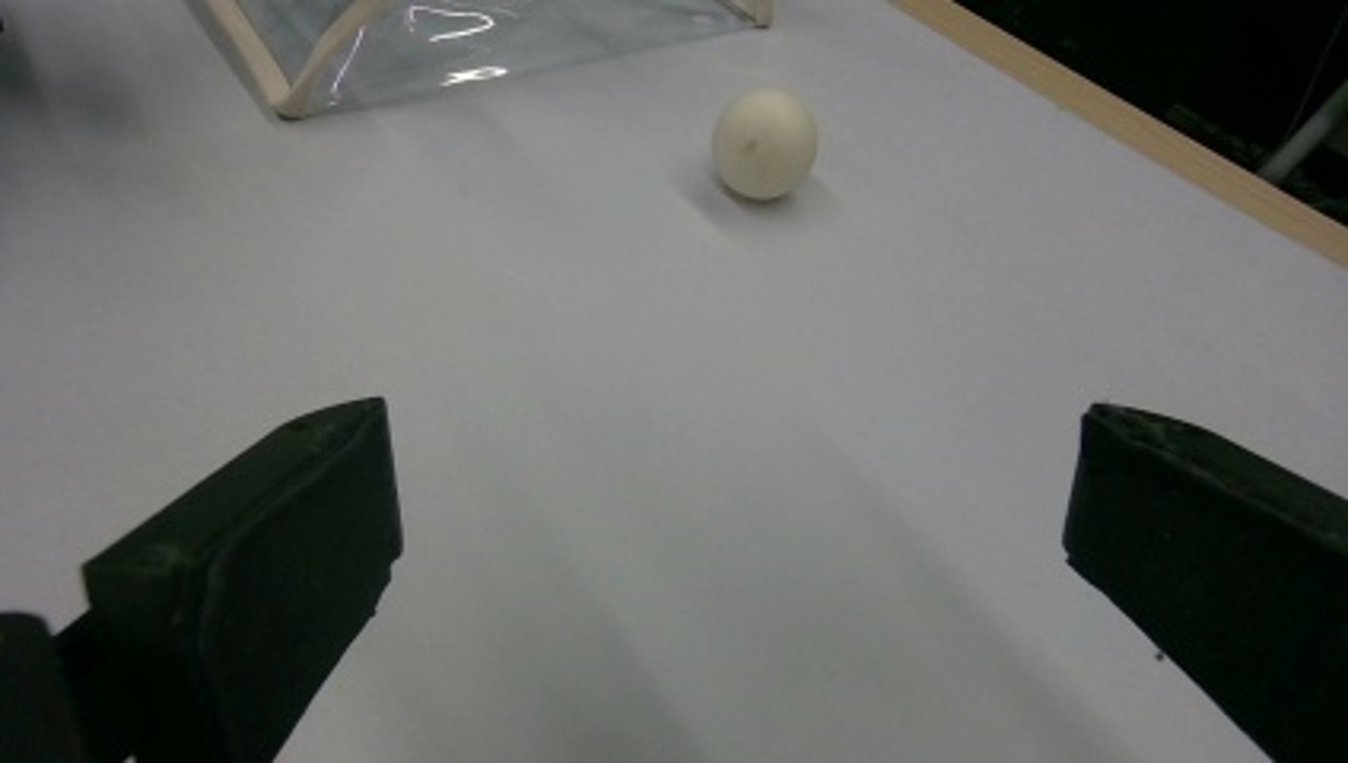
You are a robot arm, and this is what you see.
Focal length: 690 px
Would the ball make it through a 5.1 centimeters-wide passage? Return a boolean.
True
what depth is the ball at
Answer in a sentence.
I'd estimate 24 centimeters.
